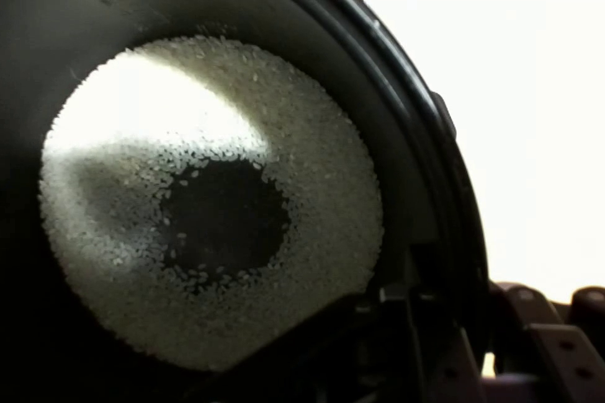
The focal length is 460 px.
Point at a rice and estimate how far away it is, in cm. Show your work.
Pixel: (175, 110)
Edge pixels: (64, 273), (344, 113)
Apparent size = sqrt((344 - 64)^2 + (273 - 113)^2) = 322 px
True size ≈ 15.1 cm
Distance = focal length * true size / apparent size = 460 * 15.1 / 322 = 21.6 cm
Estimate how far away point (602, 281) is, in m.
0.452
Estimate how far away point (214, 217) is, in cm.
21.3
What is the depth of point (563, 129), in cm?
41.8
